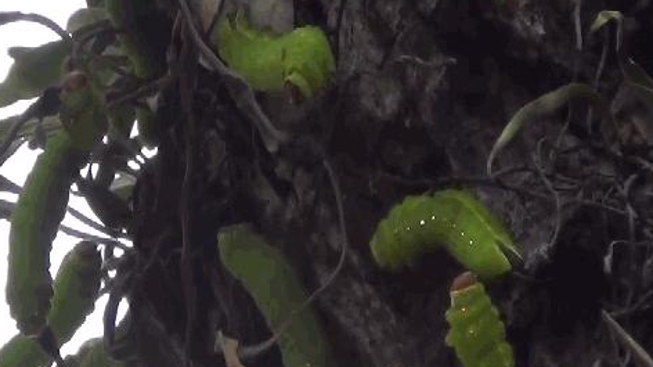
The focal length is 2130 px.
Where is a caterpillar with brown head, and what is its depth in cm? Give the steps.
Pixel: (47, 207)
Opposite edges: (20, 331), (83, 76)
Span in pixels = √((83 − 20)² + (331 − 76)²) = 263 px
Actual span ≈ 8.1 cm
Depth = focal length × actual span ÷ span in pixels = 2130 × 8.1 ÷ 263 = 65.6 cm
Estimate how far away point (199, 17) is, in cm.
66.3
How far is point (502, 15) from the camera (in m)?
0.598
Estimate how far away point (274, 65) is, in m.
0.620
